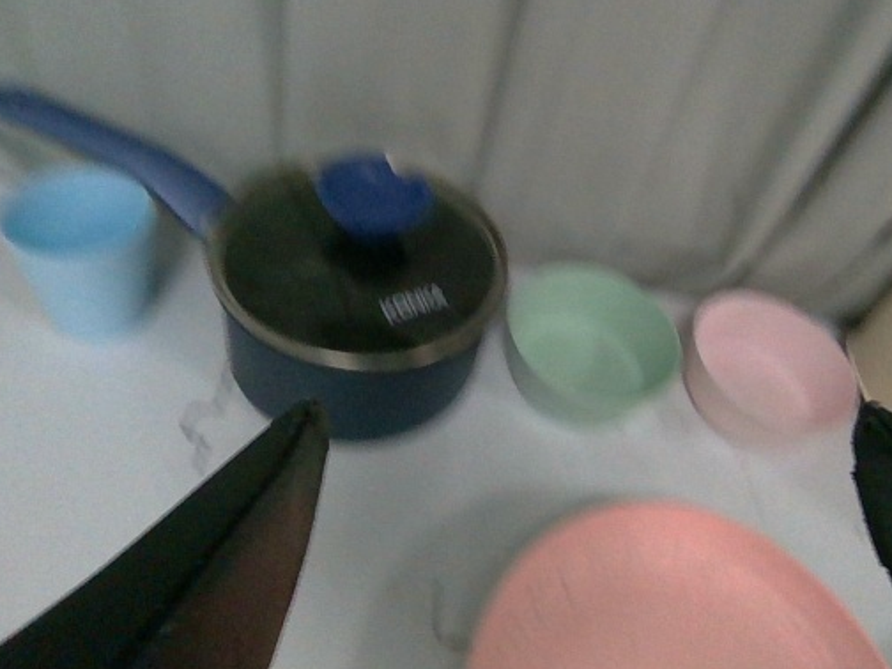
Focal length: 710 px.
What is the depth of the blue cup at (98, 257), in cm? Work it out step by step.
Actual size ≈ 10.3 cm
Edge pixels: (52, 169), (133, 324)
Apparent size = √((133 − 52)² + (324 − 169)²) = 175 px
Depth = focal length × actual size / apparent size = 710 × 10.3 / 175 = 41.8 cm
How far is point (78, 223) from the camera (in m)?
0.42
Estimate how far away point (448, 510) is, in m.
0.40
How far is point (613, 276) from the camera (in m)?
0.51
